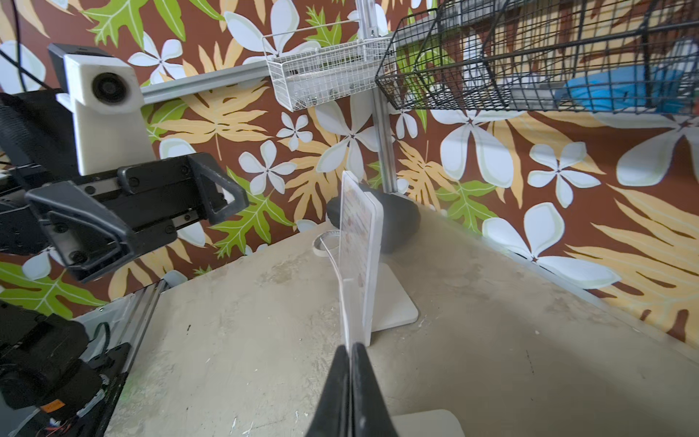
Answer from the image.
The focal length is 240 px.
Input: distance from camera to pixel (331, 310)?
Output: 45.6 cm
Input: What's the range from the camera to pixel (538, 306)?
Output: 37.2 cm
Input: Depth-wise, pixel (124, 383) or pixel (295, 53): which comes first?
Output: pixel (124, 383)
Input: How far back from the lens is pixel (58, 98)?
Output: 18.0 cm
Input: Work out how far pixel (538, 306) is from pixel (331, 310).
Output: 33.2 cm
Input: how far away is pixel (59, 292) from the camera in this shot
Output: 58.6 cm
Input: Tell me how far it is between pixel (295, 53) and pixel (170, 109).
Output: 31.4 cm
